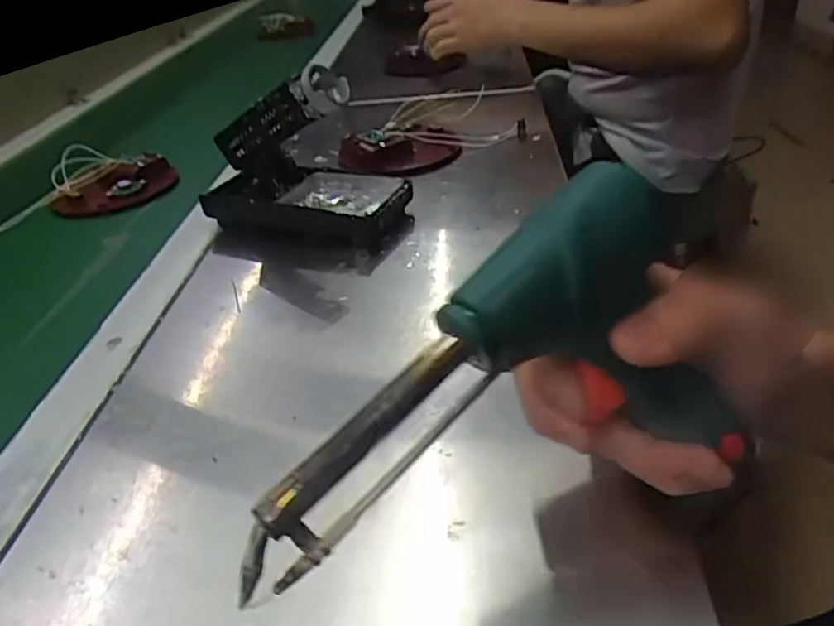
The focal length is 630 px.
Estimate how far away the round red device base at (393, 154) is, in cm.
61.0
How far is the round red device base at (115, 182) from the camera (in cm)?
61.5
